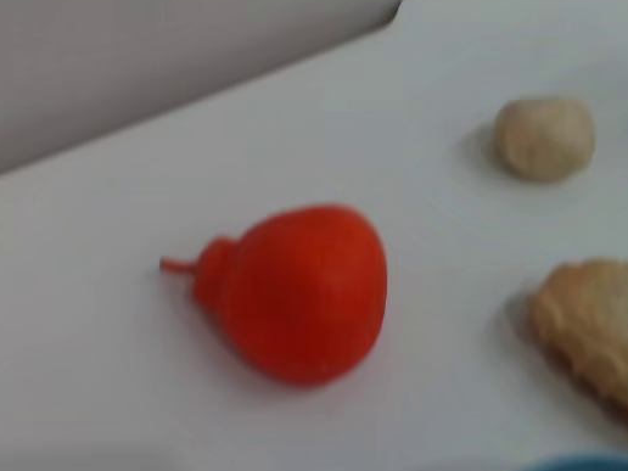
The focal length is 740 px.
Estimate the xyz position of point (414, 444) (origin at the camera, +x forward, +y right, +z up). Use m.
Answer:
(0.329, 0.044, -0.093)

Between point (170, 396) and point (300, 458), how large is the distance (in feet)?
0.201

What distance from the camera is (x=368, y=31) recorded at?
558mm

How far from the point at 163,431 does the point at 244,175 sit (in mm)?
155

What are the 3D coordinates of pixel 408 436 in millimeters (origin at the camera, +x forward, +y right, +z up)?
(331, 42, -90)

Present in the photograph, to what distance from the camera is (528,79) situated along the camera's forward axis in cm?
52.4

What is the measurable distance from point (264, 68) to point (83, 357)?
25.2 cm

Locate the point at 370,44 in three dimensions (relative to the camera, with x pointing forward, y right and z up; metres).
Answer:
(0.514, 0.039, 0.132)

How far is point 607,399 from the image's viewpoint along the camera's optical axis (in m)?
0.365

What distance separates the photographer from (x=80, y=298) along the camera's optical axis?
13.44 inches

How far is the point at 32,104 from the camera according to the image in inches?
15.32

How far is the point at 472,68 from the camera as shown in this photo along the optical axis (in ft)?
1.704

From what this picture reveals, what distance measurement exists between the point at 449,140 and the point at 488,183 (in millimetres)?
39

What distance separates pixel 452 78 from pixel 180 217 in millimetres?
227

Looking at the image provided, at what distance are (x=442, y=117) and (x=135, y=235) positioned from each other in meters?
0.217

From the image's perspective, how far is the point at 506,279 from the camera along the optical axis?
1.317 feet

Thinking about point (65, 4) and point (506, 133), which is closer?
point (65, 4)

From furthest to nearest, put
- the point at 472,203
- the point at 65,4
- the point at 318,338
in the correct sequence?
the point at 472,203, the point at 65,4, the point at 318,338

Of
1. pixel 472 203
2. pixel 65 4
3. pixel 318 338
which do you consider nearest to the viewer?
pixel 318 338

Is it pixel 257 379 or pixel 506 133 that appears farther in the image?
pixel 506 133

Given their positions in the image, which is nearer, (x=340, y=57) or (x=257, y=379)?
(x=257, y=379)

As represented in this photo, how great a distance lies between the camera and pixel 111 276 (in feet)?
1.156

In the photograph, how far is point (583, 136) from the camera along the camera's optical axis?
17.06 inches
